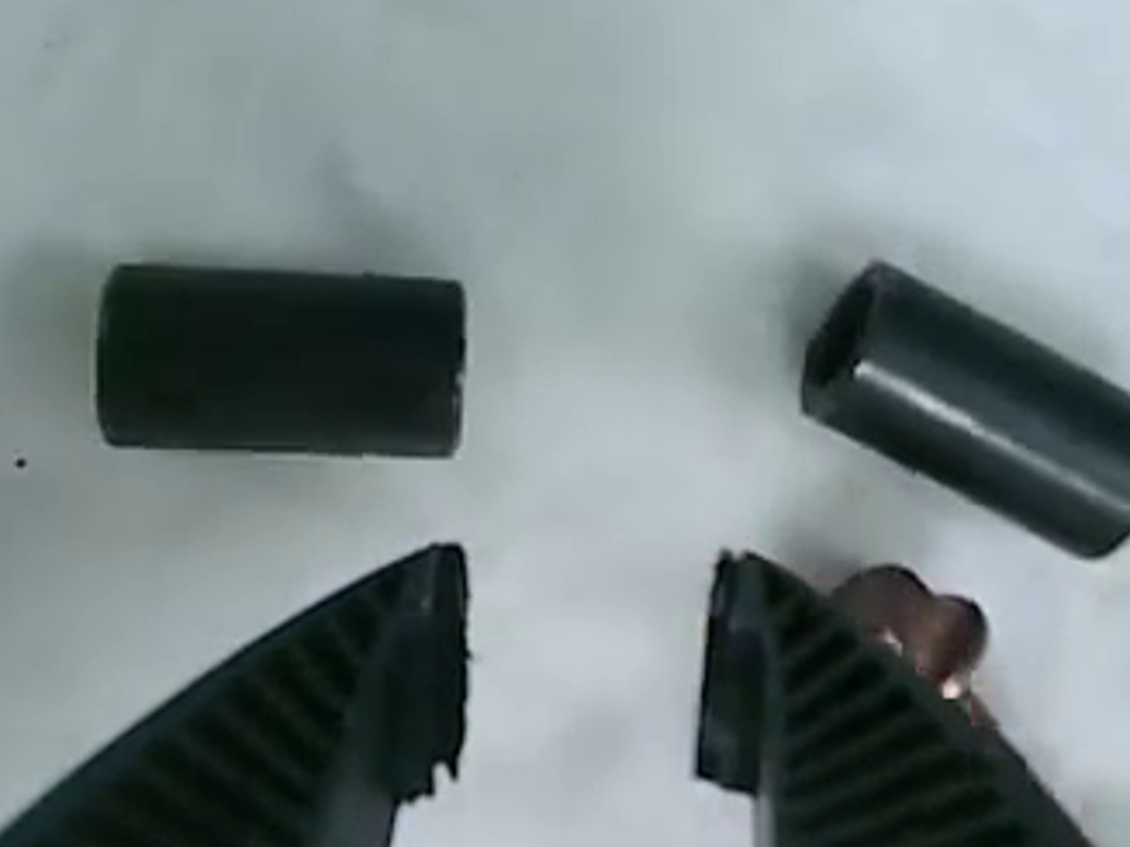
How wide must the gripper open to fit around the short black cylindrical sleeve at pixel (281, 361)? 0.017 m
Measure longest side of the short black cylindrical sleeve at pixel (281, 361). 0.034 m
What's the depth of the short black cylindrical sleeve at pixel (281, 361) in this frame? 0.143 m
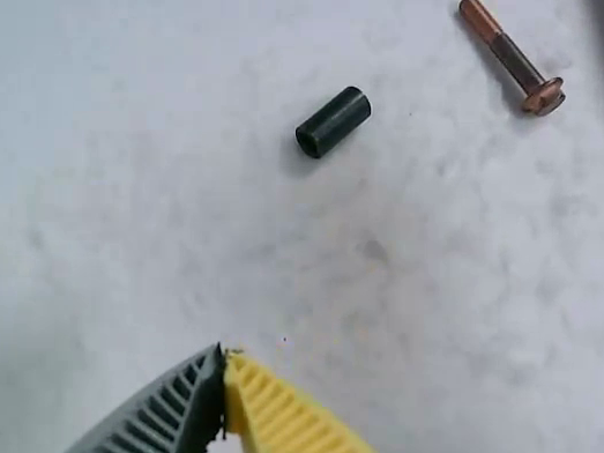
How wide must the gripper open to fit around the sleeve at pixel (333, 123)? 0.017 m
Measure longest side of the sleeve at pixel (333, 123). 0.038 m
What's the depth of the sleeve at pixel (333, 123) in this frame? 0.241 m
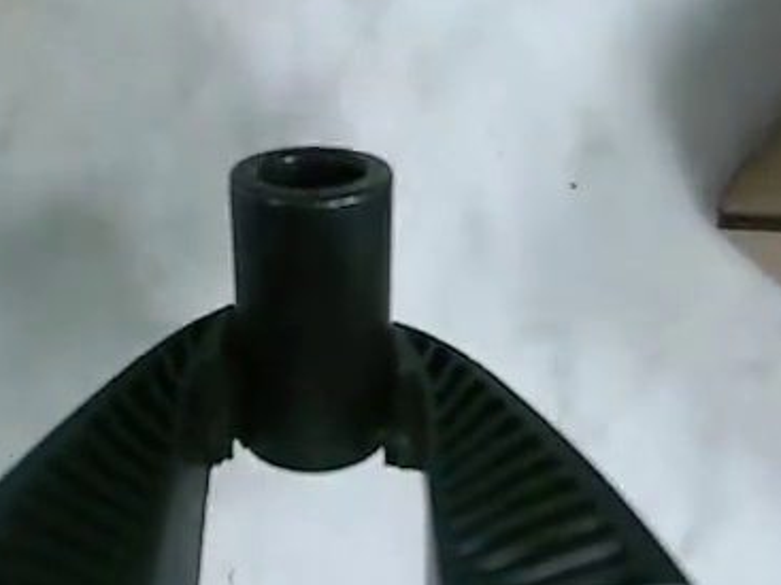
How wide must the gripper open to fit around the black sleeve at pixel (313, 262)? 0.020 m
Measure longest side of the black sleeve at pixel (313, 262). 0.041 m
What's the depth of the black sleeve at pixel (313, 262) in this frame? 0.113 m
